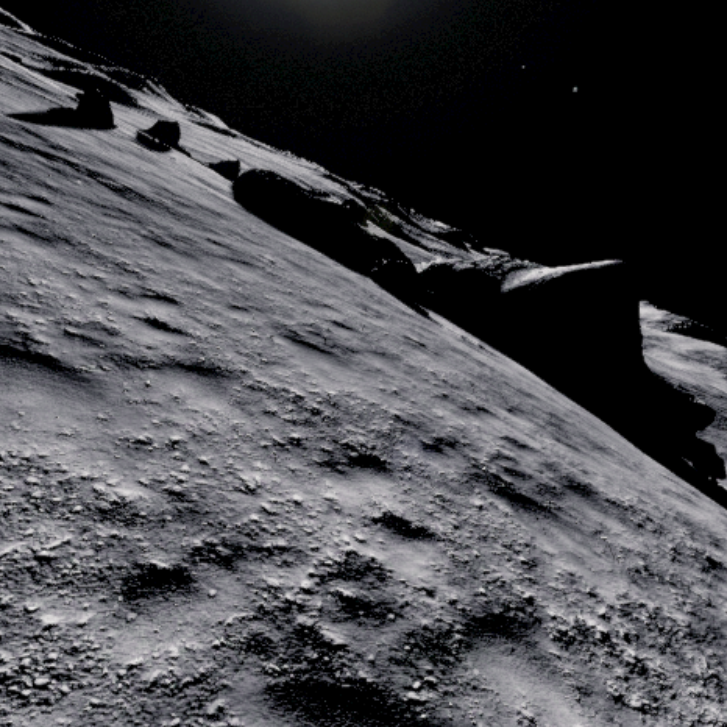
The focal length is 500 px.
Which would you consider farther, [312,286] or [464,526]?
[312,286]

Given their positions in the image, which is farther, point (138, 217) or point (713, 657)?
point (138, 217)

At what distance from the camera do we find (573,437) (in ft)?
36.2

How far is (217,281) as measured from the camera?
9.45 meters

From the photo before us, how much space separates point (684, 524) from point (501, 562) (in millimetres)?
5747

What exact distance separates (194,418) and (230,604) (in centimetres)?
215

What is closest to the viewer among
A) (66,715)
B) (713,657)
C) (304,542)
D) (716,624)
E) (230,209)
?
(66,715)

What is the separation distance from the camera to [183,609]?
326 centimetres

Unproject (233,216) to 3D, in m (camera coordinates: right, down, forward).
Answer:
(-4.22, -4.86, 16.27)

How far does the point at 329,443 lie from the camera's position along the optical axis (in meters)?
5.80

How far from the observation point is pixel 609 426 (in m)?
15.5

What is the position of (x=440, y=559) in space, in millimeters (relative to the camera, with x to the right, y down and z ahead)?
(729, 1789, 4736)

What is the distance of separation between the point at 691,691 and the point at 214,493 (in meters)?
4.52

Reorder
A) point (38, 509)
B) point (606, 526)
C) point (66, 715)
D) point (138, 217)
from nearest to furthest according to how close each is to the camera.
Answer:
point (66, 715) → point (38, 509) → point (606, 526) → point (138, 217)

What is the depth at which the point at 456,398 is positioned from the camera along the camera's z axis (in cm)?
911

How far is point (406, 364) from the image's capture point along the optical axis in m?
9.69

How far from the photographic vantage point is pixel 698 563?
715 cm

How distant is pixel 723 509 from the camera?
480 inches

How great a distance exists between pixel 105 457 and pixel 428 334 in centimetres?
1003

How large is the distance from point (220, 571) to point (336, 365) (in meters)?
4.70

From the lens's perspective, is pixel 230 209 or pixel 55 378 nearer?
pixel 55 378

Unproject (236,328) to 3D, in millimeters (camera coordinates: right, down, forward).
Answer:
(-1924, -563, 7763)

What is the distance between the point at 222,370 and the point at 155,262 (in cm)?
377
